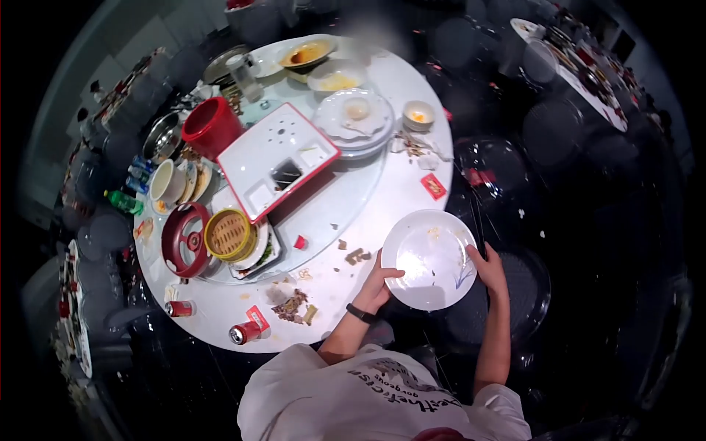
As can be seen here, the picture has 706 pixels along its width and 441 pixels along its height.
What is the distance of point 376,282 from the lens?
0.447m

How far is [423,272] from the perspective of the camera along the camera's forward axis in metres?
0.447

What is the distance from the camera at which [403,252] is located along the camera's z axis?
18.17 inches

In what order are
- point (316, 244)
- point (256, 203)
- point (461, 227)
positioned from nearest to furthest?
point (461, 227), point (256, 203), point (316, 244)

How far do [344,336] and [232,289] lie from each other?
1.644 feet

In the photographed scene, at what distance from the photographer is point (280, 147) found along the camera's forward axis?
0.687m

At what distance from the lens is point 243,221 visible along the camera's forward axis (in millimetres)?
659

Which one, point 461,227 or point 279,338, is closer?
point 461,227

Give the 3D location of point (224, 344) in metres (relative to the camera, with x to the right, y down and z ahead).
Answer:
(-0.520, 0.457, 0.672)

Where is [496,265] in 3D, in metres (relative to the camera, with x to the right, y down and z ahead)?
(0.279, 0.077, 0.389)

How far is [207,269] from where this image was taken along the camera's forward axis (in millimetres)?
705

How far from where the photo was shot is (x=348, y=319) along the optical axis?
1.426 ft

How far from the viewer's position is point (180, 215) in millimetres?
736

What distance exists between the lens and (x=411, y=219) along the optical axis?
1.568ft

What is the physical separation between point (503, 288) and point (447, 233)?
17.0 cm

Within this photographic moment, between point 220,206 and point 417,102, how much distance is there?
33.46 inches

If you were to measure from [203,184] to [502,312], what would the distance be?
1.060m

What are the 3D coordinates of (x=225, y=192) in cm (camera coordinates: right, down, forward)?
(-51.8, -13.4, 76.4)

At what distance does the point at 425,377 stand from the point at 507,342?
20.1cm

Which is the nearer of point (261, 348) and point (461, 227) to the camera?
point (461, 227)

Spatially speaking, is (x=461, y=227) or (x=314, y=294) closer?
(x=461, y=227)

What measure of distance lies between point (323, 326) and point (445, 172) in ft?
2.236

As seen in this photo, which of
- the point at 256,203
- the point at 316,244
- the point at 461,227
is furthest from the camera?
the point at 316,244
